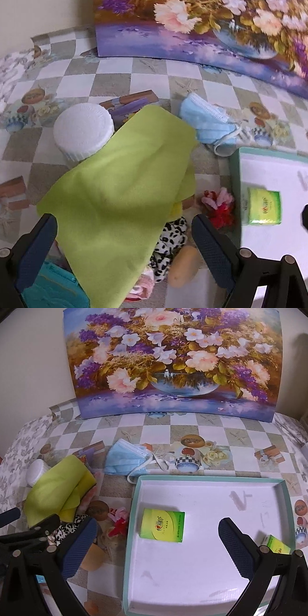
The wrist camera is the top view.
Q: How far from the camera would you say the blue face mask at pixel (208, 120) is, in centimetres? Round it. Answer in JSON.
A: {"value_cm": 24}
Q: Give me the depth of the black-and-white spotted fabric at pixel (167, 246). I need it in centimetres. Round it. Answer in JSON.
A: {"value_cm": 15}
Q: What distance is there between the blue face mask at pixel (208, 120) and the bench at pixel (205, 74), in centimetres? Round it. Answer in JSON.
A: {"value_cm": 14}
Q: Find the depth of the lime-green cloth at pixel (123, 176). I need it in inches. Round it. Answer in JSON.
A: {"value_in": 5}
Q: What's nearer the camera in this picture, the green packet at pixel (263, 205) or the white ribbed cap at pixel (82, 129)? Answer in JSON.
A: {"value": "white ribbed cap"}
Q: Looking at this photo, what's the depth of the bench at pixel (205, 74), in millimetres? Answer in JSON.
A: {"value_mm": 321}
